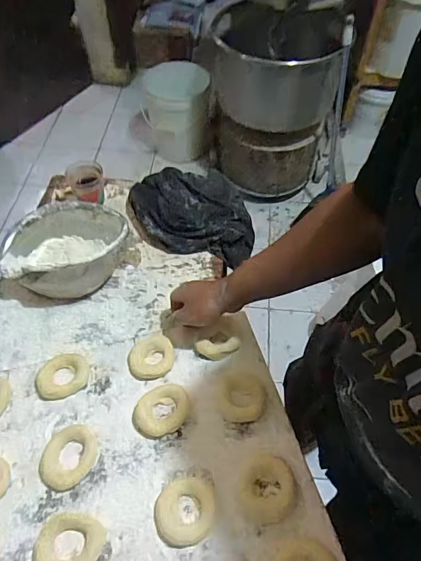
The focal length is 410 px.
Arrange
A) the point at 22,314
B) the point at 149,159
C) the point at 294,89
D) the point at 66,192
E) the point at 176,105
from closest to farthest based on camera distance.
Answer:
the point at 22,314, the point at 66,192, the point at 294,89, the point at 176,105, the point at 149,159

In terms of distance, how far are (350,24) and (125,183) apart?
1103 mm

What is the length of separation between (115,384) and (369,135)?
2341 mm

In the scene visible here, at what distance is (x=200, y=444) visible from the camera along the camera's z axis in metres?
0.548

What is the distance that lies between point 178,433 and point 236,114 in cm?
139.9

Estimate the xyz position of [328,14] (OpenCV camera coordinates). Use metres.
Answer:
(0.478, -1.078, 1.678)

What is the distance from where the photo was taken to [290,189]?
2.077 m

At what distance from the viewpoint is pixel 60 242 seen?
30.86 inches

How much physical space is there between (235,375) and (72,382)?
0.797 ft

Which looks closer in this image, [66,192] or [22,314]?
[22,314]

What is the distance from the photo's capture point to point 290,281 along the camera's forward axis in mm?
535

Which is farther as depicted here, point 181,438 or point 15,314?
point 15,314

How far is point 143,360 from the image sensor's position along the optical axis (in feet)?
2.086

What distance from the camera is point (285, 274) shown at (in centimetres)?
52.7

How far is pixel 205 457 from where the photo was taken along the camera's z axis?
1.756ft

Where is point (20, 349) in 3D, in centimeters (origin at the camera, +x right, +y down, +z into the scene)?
(-31.2, 11.4, 68.2)

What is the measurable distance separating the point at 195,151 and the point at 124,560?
204.6cm

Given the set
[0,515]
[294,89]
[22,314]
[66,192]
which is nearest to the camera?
[0,515]

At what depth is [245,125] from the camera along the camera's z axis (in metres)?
1.693

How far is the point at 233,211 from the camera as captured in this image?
2.614 feet

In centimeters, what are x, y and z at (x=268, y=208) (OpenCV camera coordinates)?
(28.9, -36.0, 207.2)

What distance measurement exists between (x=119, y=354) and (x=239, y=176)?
4.701 ft

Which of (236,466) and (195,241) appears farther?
(195,241)
